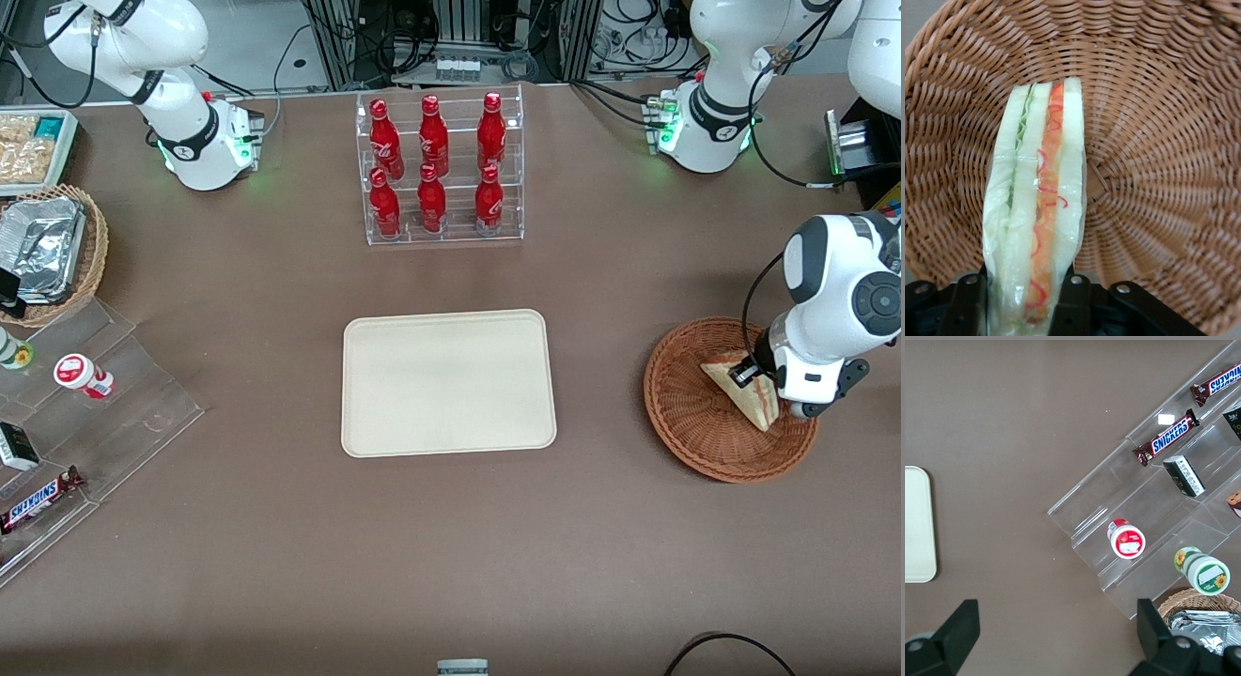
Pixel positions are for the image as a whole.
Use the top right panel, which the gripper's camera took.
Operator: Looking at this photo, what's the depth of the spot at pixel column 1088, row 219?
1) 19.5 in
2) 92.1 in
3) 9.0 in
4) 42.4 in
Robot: 3
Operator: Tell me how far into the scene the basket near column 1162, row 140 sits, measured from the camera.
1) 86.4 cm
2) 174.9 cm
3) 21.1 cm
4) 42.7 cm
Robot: 3
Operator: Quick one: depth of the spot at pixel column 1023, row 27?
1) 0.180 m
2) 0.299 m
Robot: 1
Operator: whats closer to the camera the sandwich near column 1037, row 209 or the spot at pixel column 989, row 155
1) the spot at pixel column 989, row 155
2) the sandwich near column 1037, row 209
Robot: 2
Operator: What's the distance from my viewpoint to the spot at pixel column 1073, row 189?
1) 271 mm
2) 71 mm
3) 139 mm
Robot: 3
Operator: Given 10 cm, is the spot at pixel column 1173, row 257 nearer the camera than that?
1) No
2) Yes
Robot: 1
